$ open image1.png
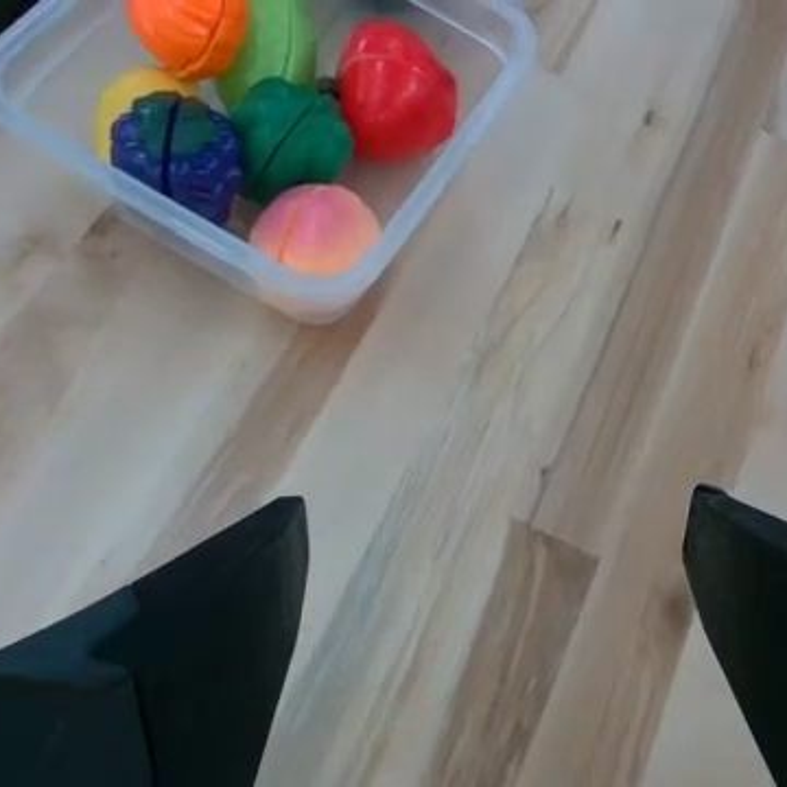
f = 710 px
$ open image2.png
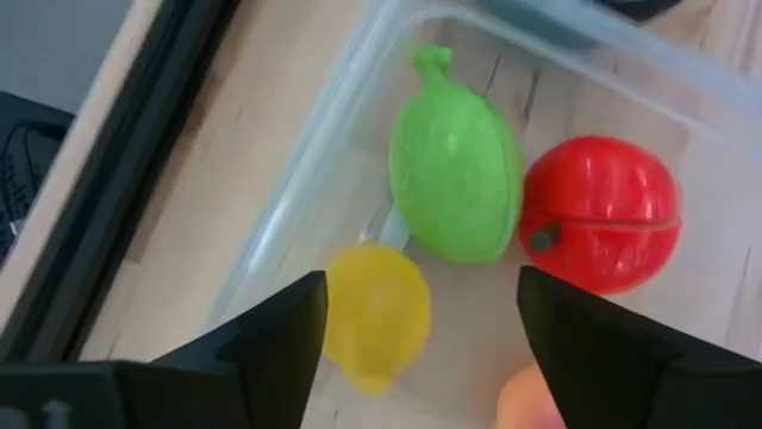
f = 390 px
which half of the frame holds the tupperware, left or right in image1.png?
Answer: left
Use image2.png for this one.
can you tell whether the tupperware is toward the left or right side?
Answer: right
